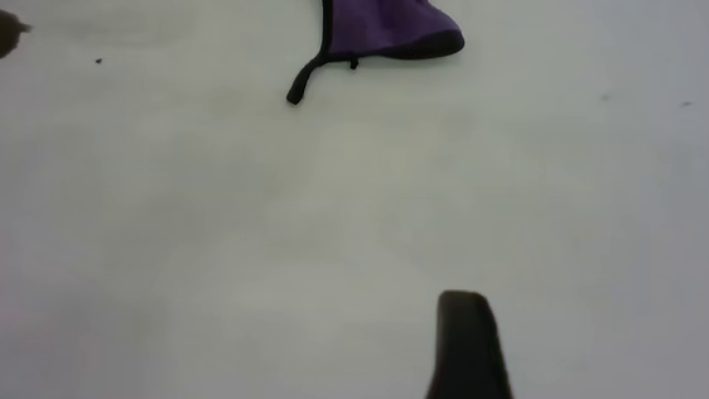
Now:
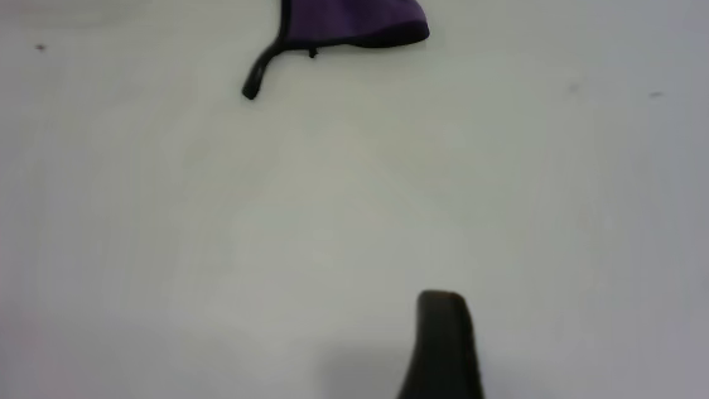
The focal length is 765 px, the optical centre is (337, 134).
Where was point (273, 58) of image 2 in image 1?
[316, 69]
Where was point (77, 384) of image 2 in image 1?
[116, 367]
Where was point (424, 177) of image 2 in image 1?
[465, 174]
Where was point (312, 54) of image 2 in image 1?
[353, 66]
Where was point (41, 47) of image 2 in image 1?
[99, 61]
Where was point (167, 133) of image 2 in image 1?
[214, 133]
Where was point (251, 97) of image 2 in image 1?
[295, 103]
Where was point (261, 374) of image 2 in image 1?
[306, 359]
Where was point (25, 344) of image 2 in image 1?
[66, 326]
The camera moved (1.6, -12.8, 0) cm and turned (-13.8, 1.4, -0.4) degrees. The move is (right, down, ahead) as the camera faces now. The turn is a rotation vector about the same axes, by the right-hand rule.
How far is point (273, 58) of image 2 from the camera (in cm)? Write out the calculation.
Match in image 1: (316, 69)
Lens distortion: small
Without the rotation = (316, 69) rotated by (13.8, -1.4, 0.4) degrees = (297, -125)
Disparity in y = -125 - 58 = -183 px
Pixels from centre = -125 - 134 = -259 px
Depth = (focal length * move down - pixels from centre * move ahead) / disparity = (765 * (-12.8) - (-259) * 0) / (-183) = (-9792 - 0) / (-183) = -9792 / (-183) = 53.5 cm
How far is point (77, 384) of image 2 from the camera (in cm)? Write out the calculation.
Match in image 1: (116, 367)
Lens distortion: small
Without the rotation = (116, 367) rotated by (13.8, -1.4, 0.4) degrees = (104, 175)
Disparity in y = 175 - 384 = -209 px
Pixels from centre = 175 - 134 = 41 px
Depth = (focal length * move down - pixels from centre * move ahead) / disparity = (765 * (-12.8) - 41 * 0) / (-209) = (-9792 - 0) / (-209) = -9792 / (-209) = 46.9 cm
